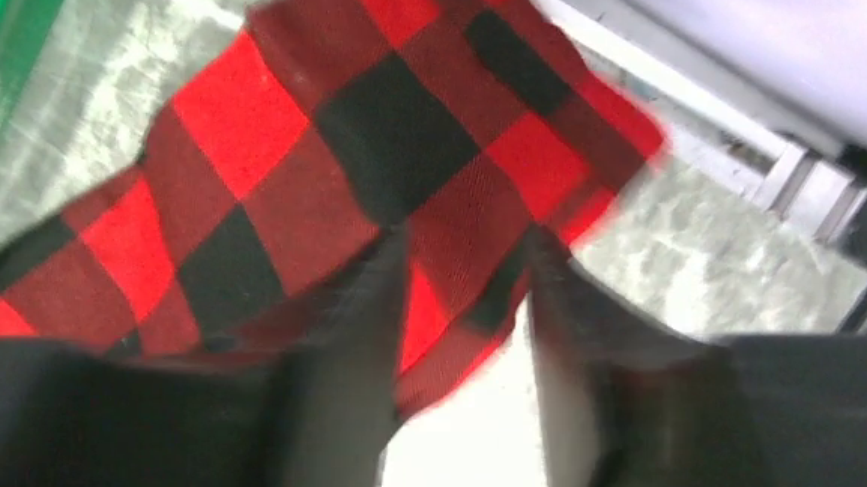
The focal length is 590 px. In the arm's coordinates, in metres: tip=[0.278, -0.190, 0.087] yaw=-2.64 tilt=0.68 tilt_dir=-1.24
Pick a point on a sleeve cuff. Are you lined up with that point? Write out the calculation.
Sleeve cuff: pixel (340, 122)
Spot straight below the gripper: (457, 207)
Error right in the picture ≈ -0.034 m
Error up in the picture ≈ 0.025 m
Picture right, in the arm's axes = (cos(yaw), sin(yaw)) = (cos(-2.64), sin(-2.64)) = (-0.877, -0.481)
Picture up, in the arm's axes = (-sin(yaw), cos(yaw)) = (0.481, -0.877)
Move = error right · picture right + error up · picture up = -0.034 · (-0.877, -0.481) + 0.025 · (0.481, -0.877) = (0.042, -0.006) m
Target = tip + move = (0.278, -0.190) + (0.042, -0.006) = (0.320, -0.196) m
Distance to move = √(0.042² + (-0.006)²) = 0.042 m
Lined up (within 0.02 m)? 0.042 ≥ 0.02, so no
